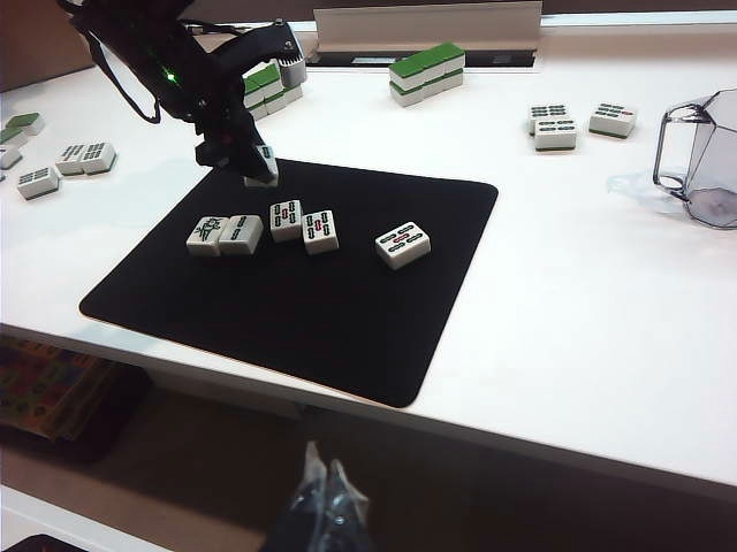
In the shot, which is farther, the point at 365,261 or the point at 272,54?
the point at 365,261

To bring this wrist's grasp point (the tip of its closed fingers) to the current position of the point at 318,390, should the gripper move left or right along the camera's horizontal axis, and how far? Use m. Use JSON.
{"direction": "left", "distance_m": 0.038}

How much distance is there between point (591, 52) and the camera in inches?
29.86

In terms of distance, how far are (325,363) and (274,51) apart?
0.876 ft

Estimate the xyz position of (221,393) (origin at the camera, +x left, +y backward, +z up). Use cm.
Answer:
(41.2, -140.9, -32.1)

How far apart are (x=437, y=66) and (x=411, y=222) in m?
0.310

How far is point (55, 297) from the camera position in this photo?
550mm

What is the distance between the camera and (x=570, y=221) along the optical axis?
52.0 centimetres

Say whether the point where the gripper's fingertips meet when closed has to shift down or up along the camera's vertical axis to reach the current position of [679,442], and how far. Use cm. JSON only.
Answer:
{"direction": "down", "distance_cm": 7.7}

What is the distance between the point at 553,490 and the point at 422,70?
914 millimetres

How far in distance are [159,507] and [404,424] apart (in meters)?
1.064

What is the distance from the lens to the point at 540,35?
82.2cm

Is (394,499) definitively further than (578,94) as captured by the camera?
Yes

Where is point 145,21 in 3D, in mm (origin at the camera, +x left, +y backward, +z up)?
(174, -399, 192)

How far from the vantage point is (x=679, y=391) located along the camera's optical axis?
38.1cm

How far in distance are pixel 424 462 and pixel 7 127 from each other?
1.040 metres

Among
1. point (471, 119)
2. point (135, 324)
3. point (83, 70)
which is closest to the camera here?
point (135, 324)

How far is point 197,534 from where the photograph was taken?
1.174 m

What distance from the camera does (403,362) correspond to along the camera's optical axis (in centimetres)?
43.1

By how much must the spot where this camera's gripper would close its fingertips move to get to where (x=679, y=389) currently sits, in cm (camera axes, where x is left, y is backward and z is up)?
(-23.0, -28.7, -4.6)

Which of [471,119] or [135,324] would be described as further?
[471,119]

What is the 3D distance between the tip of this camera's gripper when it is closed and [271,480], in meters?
1.250

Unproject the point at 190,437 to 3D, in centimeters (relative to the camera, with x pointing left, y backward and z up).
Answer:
(47.2, -134.6, -41.8)

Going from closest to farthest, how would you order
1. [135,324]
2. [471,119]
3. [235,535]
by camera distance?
[135,324] → [471,119] → [235,535]

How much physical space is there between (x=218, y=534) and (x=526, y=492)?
0.685 meters

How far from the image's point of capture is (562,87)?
0.703m

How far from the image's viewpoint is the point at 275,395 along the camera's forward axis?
0.450 metres
